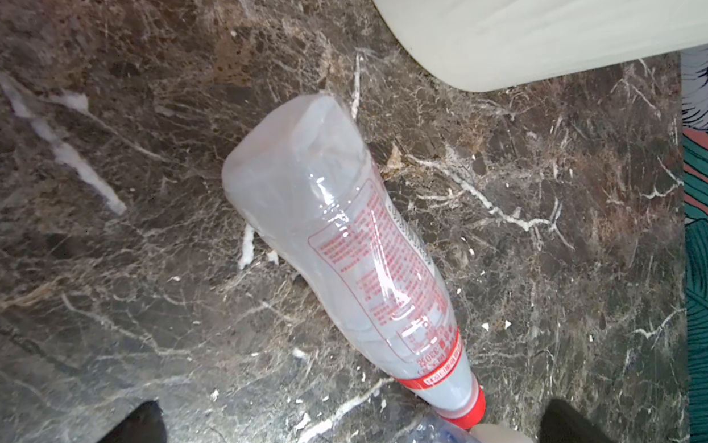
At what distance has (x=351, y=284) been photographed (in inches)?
6.10

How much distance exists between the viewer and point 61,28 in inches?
5.39

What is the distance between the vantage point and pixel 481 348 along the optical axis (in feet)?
0.935

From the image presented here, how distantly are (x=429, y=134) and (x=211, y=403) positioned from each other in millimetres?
190

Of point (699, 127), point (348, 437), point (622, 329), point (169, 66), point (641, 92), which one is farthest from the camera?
point (699, 127)

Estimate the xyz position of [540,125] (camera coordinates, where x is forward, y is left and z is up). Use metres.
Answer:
(0.338, -0.165, 0.080)

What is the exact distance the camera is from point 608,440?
0.081 metres

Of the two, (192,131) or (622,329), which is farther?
(622,329)

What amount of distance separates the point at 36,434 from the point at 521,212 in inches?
12.57

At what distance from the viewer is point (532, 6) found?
0.575 ft

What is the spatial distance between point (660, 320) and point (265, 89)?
1.906 feet

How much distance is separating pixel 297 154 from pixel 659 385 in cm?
60.1

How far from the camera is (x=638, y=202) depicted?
47.4 cm

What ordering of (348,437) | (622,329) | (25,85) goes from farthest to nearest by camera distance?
(622,329) → (348,437) → (25,85)

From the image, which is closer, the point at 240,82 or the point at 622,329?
the point at 240,82

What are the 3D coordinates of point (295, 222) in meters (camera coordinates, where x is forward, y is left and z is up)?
(0.139, 0.021, 0.000)

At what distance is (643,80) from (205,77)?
1.844 ft

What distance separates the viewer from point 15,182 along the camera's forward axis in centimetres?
13.0

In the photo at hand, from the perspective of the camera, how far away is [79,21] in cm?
14.0

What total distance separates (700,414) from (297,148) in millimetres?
808

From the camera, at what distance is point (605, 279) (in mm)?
414

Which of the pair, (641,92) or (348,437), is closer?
(348,437)

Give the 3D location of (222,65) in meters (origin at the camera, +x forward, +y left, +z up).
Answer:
(0.172, 0.060, 0.067)
